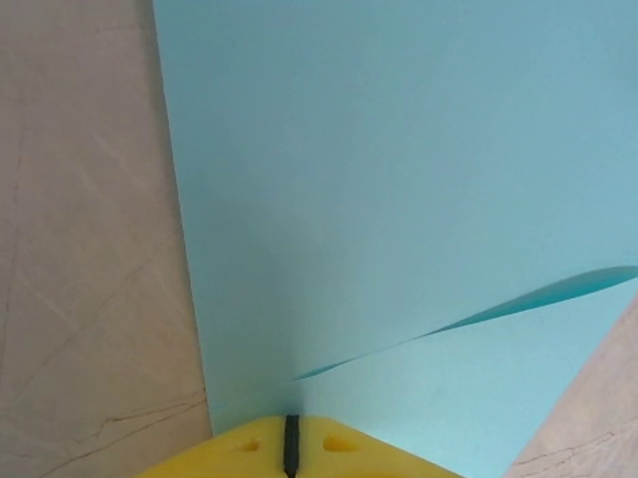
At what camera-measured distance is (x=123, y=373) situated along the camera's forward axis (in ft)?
0.251

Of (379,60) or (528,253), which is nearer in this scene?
(379,60)

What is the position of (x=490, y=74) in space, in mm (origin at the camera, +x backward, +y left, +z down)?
(-88, -27, -26)

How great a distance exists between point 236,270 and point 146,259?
0.013m

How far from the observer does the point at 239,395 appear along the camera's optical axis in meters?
0.086

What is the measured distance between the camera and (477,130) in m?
0.090

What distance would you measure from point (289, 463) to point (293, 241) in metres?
0.032

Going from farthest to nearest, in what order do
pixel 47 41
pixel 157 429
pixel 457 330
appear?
pixel 457 330 → pixel 157 429 → pixel 47 41

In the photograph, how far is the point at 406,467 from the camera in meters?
0.072

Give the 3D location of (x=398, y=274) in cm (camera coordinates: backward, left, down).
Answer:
(-9.2, -1.3, 0.6)

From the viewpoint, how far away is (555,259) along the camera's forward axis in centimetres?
10.8

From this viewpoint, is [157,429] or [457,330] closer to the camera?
[157,429]

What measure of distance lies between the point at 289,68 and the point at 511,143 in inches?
1.70

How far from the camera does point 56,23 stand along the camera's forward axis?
60 mm

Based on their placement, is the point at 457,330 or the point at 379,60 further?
the point at 457,330

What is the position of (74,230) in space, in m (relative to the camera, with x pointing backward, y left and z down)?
(-0.067, 0.032, -0.001)

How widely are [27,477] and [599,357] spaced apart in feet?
0.386

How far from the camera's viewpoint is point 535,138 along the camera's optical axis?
0.315 feet

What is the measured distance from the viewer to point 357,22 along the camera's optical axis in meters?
0.075

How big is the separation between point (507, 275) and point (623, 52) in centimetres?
4.5

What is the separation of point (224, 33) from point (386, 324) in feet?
0.179

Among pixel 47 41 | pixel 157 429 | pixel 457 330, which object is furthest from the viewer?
pixel 457 330

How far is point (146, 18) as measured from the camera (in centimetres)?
6.4
